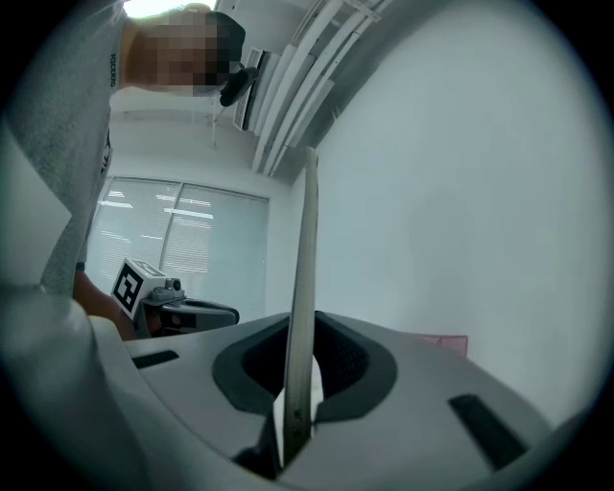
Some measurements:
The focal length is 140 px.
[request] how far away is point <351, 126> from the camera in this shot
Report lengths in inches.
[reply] 31.9 inches.
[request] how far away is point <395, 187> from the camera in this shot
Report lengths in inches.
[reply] 21.4 inches.
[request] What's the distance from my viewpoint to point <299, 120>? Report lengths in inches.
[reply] 41.6 inches.
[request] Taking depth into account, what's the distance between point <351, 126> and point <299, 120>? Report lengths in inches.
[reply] 20.7 inches.
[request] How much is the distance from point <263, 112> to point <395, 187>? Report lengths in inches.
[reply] 52.1 inches.
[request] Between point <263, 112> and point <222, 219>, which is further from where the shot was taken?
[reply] Point <222, 219>.
